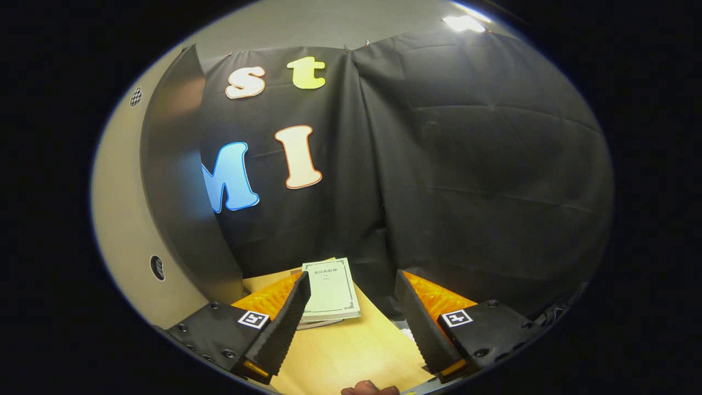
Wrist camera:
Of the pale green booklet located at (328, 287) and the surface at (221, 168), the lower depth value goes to the pale green booklet located at (328, 287).
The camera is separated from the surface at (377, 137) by 69.4 cm.
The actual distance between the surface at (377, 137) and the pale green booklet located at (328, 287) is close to 66.2 cm.
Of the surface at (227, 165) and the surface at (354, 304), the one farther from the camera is the surface at (227, 165).
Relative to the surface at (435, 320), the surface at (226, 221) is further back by 49.7 cm.
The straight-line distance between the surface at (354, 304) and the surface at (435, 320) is 37.9 cm.
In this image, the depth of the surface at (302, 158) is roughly 70.2 cm.
